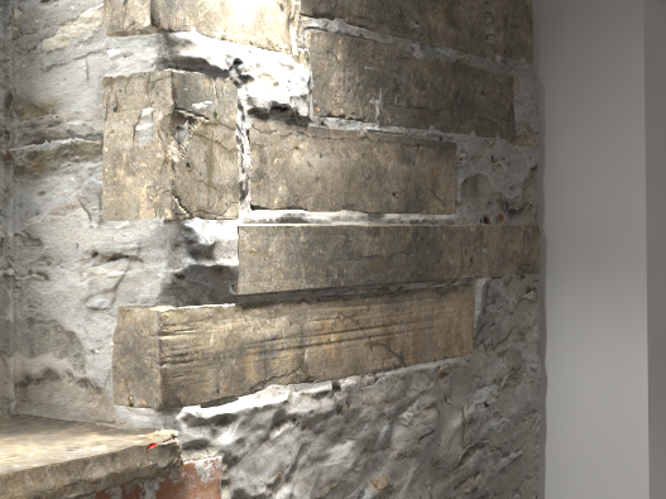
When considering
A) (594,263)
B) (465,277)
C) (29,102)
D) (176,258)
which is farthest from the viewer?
(594,263)

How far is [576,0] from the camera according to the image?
9.33ft

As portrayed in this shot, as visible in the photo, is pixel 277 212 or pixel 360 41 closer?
pixel 277 212

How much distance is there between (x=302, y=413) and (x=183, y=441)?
308 millimetres

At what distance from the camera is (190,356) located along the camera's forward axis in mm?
1890

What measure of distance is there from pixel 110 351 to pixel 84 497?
298 mm

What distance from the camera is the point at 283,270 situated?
206 centimetres

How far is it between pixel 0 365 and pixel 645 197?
1575 mm

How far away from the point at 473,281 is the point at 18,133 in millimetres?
1109

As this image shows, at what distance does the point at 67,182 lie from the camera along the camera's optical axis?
197 centimetres

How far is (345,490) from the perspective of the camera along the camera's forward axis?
2229 mm

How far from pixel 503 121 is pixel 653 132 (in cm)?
39

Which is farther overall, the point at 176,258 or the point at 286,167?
the point at 286,167

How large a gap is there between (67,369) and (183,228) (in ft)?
1.11

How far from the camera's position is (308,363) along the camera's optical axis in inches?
84.3

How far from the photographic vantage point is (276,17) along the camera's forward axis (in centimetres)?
206

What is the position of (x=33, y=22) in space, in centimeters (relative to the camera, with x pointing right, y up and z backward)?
(-54, 41, -202)

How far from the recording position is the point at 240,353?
1.99 meters

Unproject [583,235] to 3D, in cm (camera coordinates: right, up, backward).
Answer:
(64, 4, -285)

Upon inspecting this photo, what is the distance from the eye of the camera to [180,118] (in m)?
1.87

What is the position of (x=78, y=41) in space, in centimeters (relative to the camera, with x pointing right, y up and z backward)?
(-44, 36, -195)

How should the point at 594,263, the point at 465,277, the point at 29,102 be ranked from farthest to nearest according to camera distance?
the point at 594,263 > the point at 465,277 > the point at 29,102

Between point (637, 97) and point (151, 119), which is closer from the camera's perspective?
point (151, 119)
